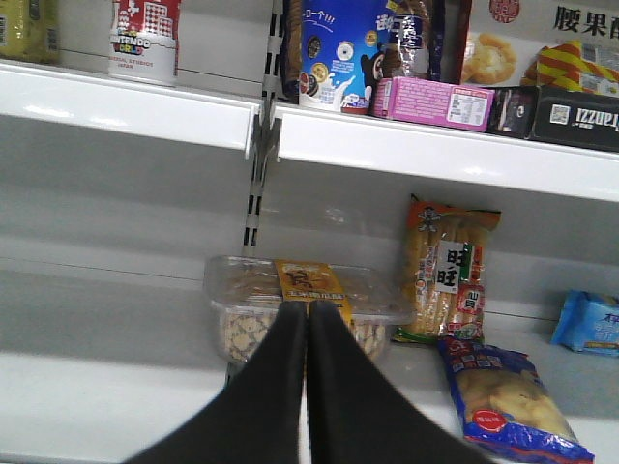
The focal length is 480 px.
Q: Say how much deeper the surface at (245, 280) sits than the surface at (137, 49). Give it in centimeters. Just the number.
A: 21.0
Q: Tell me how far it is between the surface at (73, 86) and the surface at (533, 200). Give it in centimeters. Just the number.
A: 63.4
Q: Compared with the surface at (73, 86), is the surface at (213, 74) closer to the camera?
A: no
